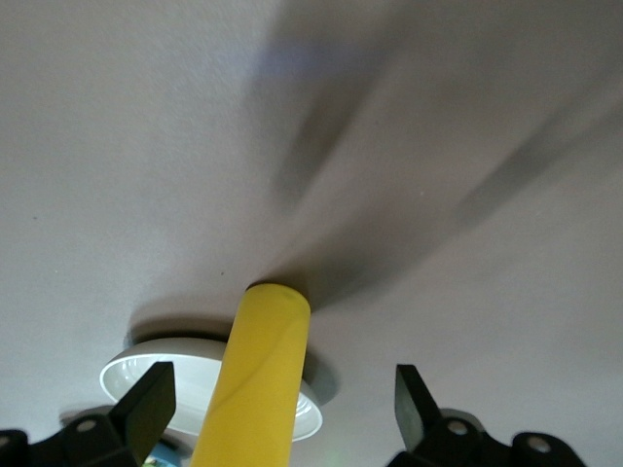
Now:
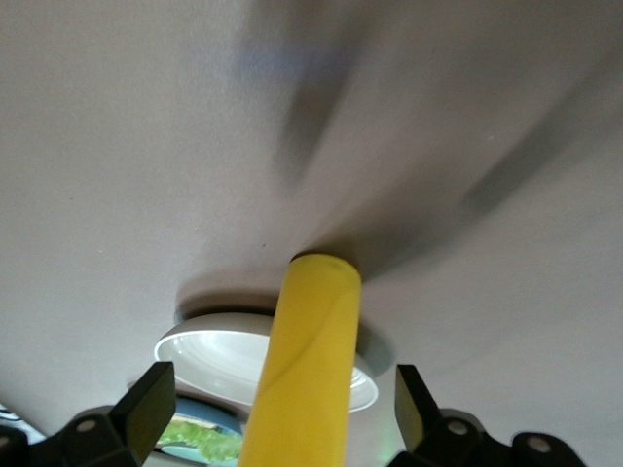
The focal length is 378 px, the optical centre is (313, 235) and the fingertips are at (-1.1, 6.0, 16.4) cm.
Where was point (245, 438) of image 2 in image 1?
[196, 454]
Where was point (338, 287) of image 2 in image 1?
[289, 315]
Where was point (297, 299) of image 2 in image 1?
[251, 324]
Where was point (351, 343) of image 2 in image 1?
[299, 369]
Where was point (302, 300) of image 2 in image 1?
[255, 325]
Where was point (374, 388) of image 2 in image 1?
[319, 416]
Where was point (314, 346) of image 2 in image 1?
[265, 368]
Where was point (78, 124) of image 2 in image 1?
[54, 147]
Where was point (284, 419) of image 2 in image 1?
[235, 435]
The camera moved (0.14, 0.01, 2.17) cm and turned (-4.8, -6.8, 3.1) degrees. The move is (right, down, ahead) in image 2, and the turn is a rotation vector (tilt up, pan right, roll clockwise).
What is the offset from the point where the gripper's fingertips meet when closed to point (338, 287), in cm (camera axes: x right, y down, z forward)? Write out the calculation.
Match in image 1: (289, 315)
Lens distortion: small
Corrected for the turn = (289, 315) rotated by (4.8, 6.8, -3.1) degrees = (337, 282)
Shift in y = 282 − 287 = -5 px, too small to triangulate
Depth by eye ≈ 20.9 cm
Right of the camera = (x − centre x) × depth / focal length = (338 − 313) × 20.9 / 378 = 1.4 cm
Down from the camera = (y − centre y) × depth / focal length = (287 − 235) × 20.9 / 378 = 2.9 cm
From the fingertips = (right, down, depth) − fingertips = (1.4, 2.9, 20.9) − (-1.1, 6.0, 16.4) = (2.5, -3.1, 4.5) cm
Between the fingers? no
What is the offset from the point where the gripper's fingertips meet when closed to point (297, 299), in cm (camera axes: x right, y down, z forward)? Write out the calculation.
Match in image 1: (251, 324)
Lens distortion: small
Corrected for the turn = (251, 324) rotated by (4.8, 6.8, -3.1) degrees = (301, 292)
Shift in y = 292 − 299 = -7 px, too small to triangulate
Depth by eye ≈ 20.2 cm
Right of the camera = (x − centre x) × depth / focal length = (297 − 313) × 20.2 / 378 = -0.9 cm
Down from the camera = (y − centre y) × depth / focal length = (299 − 235) × 20.2 / 378 = 3.4 cm
From the fingertips = (right, down, depth) − fingertips = (-0.9, 3.4, 20.2) − (-1.1, 6.0, 16.4) = (0.2, -2.6, 3.8) cm
Between the fingers? no
